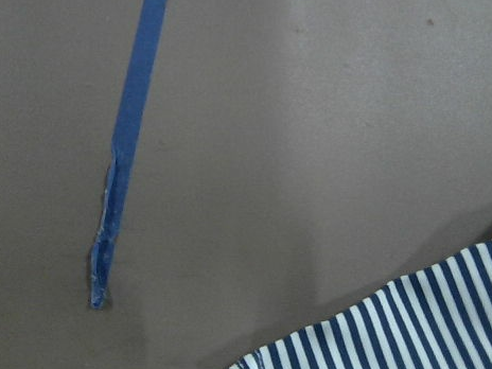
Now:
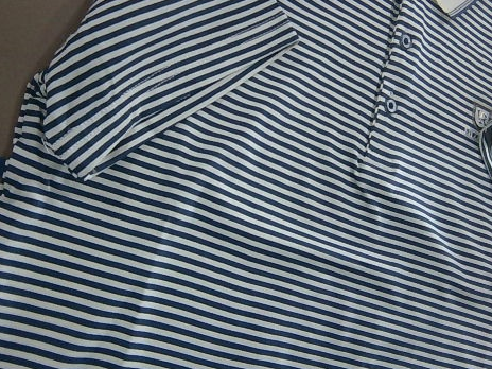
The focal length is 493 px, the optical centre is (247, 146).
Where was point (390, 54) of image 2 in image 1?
out of view
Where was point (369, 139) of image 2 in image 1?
out of view
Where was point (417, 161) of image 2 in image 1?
out of view
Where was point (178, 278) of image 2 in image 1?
out of view
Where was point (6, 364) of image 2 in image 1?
out of view
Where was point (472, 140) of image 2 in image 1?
out of view
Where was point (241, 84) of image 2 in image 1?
out of view
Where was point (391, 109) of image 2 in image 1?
out of view
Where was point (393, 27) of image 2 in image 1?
out of view
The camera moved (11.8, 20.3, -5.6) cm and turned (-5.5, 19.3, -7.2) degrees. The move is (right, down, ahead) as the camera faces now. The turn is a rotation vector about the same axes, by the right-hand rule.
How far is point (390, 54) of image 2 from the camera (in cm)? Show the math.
Match in image 1: out of view, so can't triangulate
Depth by eye ≈ 35.4 cm
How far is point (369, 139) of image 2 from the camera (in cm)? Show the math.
Match in image 1: out of view, so can't triangulate
Depth by eye ≈ 33.9 cm
